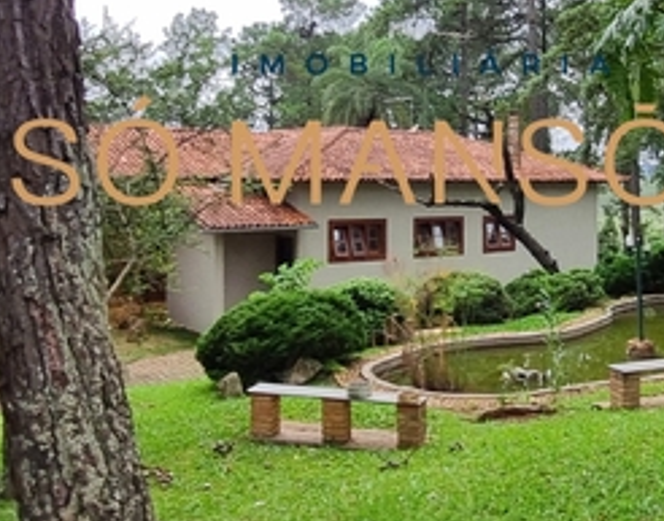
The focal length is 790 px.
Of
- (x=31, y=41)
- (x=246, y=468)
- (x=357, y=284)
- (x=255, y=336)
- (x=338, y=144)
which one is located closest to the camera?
(x=31, y=41)

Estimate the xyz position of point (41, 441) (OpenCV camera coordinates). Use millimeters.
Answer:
(-1038, 647, 3261)

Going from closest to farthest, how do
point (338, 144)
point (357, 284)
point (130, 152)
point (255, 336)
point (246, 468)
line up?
1. point (246, 468)
2. point (130, 152)
3. point (255, 336)
4. point (357, 284)
5. point (338, 144)

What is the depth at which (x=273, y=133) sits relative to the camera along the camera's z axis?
1602 cm

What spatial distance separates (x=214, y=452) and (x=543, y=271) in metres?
9.89

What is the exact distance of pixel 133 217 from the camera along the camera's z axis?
680 centimetres

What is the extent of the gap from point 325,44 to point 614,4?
38.6ft

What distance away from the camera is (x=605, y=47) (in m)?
3.68

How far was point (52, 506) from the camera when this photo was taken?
3275 millimetres

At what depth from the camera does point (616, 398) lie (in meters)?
6.26

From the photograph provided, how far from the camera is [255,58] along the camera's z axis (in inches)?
348

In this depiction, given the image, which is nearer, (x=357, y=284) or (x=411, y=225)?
(x=357, y=284)

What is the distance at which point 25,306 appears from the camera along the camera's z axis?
3.24 m

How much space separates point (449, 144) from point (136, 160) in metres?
8.16

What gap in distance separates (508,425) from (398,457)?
1106 millimetres

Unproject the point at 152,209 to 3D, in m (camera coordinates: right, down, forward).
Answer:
(-1.42, -0.45, 6.83)

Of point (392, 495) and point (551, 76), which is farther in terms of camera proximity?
point (551, 76)

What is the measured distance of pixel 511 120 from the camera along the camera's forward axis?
1324cm

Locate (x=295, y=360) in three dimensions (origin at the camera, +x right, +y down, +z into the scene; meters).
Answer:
(-0.33, 1.03, 8.86)

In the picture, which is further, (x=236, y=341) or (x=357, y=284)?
(x=357, y=284)

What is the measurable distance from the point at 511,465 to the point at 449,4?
12.4 m

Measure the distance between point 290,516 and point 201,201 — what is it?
452 centimetres

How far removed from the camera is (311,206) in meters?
14.3
